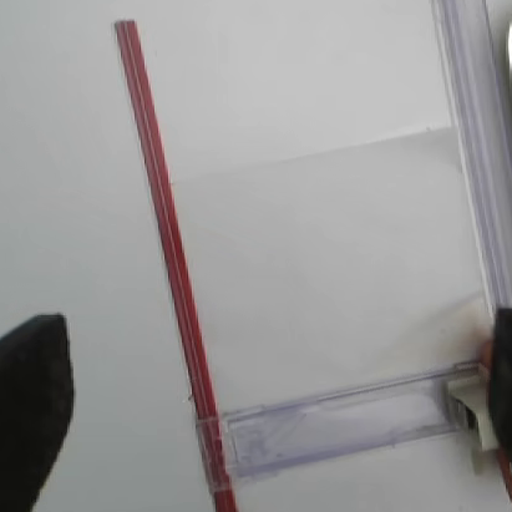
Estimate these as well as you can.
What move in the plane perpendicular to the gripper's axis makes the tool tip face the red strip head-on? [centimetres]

left by 7.6 centimeters, then up by 4.4 centimeters

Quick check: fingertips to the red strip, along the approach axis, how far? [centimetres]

approximately 22.4 centimeters

